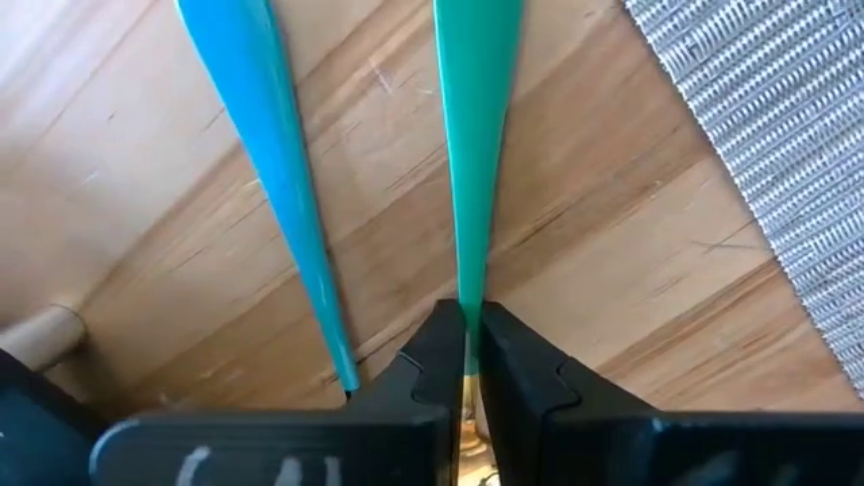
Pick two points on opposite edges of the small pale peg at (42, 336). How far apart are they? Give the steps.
True span ≈ 1.4 cm
Endpoints: (33, 316), (56, 363)
Apparent span = √((56 − 33)² + (363 − 316)²) = 52 px
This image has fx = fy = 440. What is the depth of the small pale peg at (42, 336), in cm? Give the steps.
Depth = focal length × true span ÷ apparent span = 440 × 1.4 ÷ 52 = 11.8 cm
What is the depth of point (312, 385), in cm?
12.9
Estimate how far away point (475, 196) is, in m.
0.106
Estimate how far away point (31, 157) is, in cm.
10.8
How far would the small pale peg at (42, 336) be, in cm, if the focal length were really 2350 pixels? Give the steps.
Depth = focal length × true span ÷ apparent span = 2350 × 1.4 ÷ 52 = 63.3 cm
